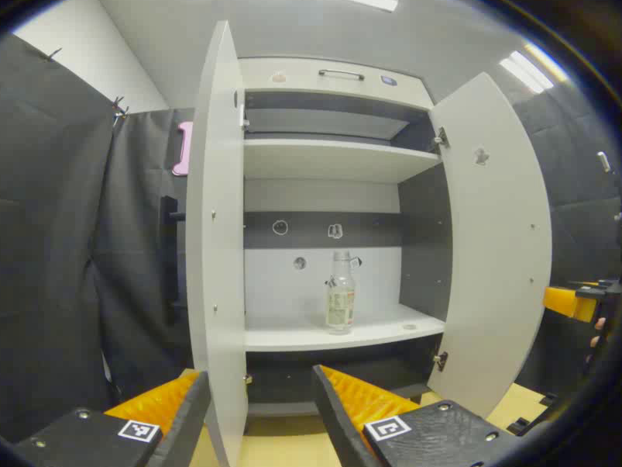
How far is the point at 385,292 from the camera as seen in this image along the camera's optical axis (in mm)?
801

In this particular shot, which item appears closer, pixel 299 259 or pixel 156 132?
pixel 299 259

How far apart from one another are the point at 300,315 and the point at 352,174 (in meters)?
0.500

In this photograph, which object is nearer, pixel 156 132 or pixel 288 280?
pixel 288 280

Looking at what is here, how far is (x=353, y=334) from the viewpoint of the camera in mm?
517

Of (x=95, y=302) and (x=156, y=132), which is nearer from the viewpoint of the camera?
(x=95, y=302)

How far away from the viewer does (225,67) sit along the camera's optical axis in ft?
0.831

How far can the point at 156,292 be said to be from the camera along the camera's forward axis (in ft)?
2.542

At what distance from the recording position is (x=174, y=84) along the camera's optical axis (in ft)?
6.549

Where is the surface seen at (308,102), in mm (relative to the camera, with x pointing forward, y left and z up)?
(557, -12, 380)

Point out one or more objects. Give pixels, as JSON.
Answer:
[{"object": "clear plastic bottle", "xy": [339, 299]}]

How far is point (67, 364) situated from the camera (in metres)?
0.388

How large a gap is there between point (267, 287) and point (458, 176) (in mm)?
635

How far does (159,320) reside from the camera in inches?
29.76

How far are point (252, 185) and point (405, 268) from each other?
0.587m

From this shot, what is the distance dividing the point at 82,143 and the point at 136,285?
73.7 centimetres

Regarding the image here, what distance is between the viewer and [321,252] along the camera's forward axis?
30.18 inches

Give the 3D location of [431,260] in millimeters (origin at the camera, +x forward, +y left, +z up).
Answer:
(644, -345, -78)
